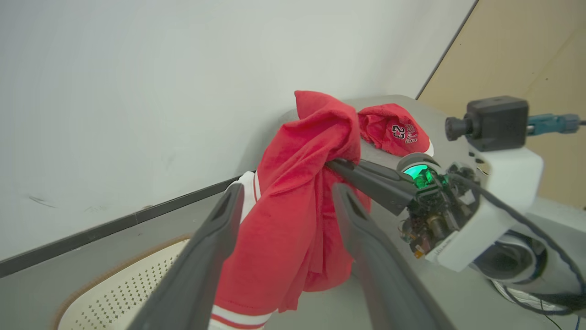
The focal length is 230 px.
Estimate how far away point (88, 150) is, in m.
0.40
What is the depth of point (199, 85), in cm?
47.1
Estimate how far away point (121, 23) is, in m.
0.32
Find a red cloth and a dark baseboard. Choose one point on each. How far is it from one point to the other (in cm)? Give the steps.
Red cloth: pixel (391, 129), depth ≈ 54.5 cm
Dark baseboard: pixel (135, 219), depth ≈ 56.7 cm
Offset in the image plane ≈ 68.3 cm
Depth offset = 56.7 - 54.5 = 2.2 cm
Distance = sqrt(offset in the image plane^2 + depth offset^2) = sqrt(68.3^2 + 2.2^2) = 68.3 cm
